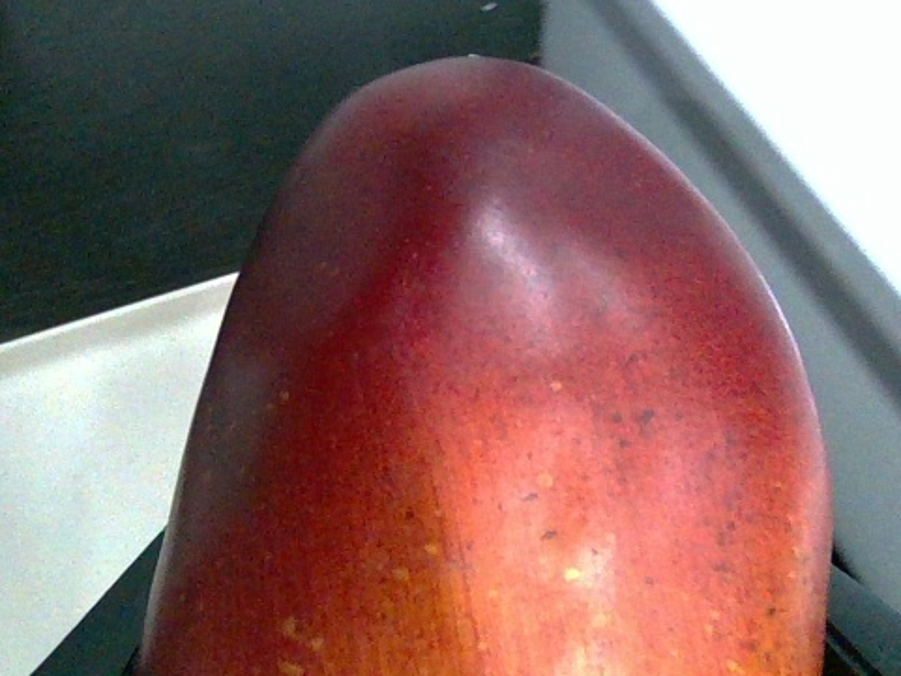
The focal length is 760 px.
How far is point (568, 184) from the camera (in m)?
0.069
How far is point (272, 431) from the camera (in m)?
0.063
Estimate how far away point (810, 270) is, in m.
0.149
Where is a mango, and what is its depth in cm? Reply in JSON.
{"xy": [510, 463], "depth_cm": 5.8}
